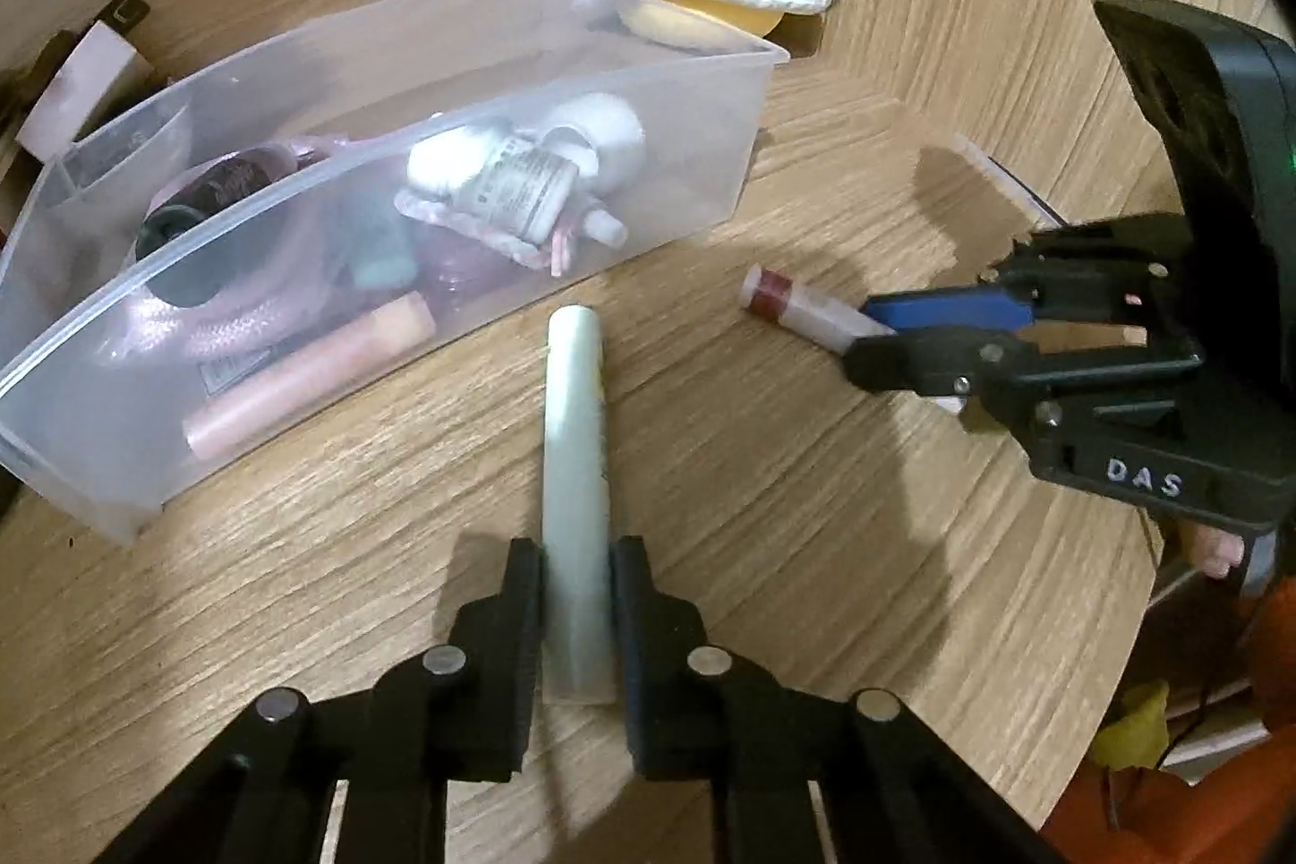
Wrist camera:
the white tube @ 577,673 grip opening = 0.015 m
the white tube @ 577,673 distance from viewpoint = 0.107 m
